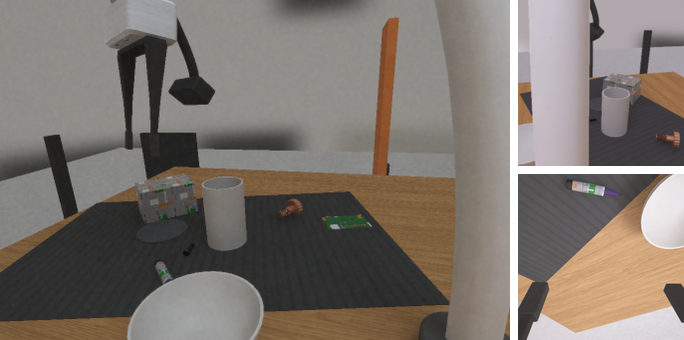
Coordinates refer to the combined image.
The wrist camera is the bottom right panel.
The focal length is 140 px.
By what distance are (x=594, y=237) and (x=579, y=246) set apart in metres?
0.042

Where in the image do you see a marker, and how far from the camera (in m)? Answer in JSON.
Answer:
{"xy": [590, 188], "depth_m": 0.230}

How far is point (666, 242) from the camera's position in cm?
27.9

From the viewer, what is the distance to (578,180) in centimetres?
23.3

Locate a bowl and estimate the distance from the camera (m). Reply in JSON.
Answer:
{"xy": [675, 211], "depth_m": 0.278}

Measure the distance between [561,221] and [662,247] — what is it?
0.652 feet

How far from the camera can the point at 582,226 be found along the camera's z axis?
0.290 meters

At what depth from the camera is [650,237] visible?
0.875 feet

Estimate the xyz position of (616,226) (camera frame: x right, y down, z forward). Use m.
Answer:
(0.032, -0.063, 0.297)

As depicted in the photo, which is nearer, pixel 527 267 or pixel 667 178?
pixel 667 178

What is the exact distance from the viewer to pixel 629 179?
239mm

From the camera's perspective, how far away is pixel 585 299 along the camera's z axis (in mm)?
465

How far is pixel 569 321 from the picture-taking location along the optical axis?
1.833 feet

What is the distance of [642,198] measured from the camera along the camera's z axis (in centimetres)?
26.2

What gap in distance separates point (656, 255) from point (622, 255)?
8.5 cm

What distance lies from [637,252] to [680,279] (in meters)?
0.178

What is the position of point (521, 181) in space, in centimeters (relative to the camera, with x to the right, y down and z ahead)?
(-13.0, -12.3, 22.9)

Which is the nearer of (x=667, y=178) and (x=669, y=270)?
(x=667, y=178)

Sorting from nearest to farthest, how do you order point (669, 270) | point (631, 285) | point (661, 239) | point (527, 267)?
point (661, 239) → point (527, 267) → point (669, 270) → point (631, 285)
